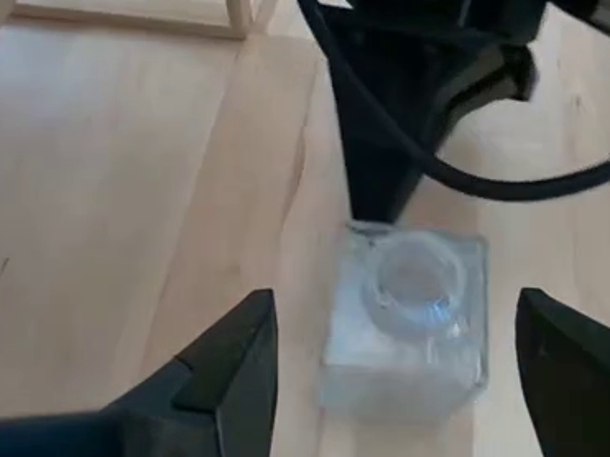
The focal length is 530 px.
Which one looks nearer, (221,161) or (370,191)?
(370,191)

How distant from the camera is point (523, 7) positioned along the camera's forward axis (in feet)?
0.547

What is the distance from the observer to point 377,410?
0.692ft

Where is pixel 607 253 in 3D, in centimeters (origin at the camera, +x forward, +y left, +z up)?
(25.0, -14.9, -1.2)

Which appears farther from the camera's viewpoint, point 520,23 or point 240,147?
point 240,147

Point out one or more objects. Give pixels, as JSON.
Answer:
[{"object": "small clear square bottle", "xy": [406, 324]}]

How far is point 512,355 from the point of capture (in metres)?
0.228

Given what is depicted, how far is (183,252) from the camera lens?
25.8cm

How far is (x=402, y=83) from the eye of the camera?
0.606ft

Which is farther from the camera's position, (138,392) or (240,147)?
(240,147)

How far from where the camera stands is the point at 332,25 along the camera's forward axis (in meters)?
0.184

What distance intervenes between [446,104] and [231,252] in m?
0.123

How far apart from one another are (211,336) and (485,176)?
0.727 feet

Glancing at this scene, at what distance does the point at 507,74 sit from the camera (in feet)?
0.625

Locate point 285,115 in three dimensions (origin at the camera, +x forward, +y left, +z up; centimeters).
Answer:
(29.8, 1.0, 6.2)

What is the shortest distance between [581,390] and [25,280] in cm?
24.6

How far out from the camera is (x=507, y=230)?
0.846 feet
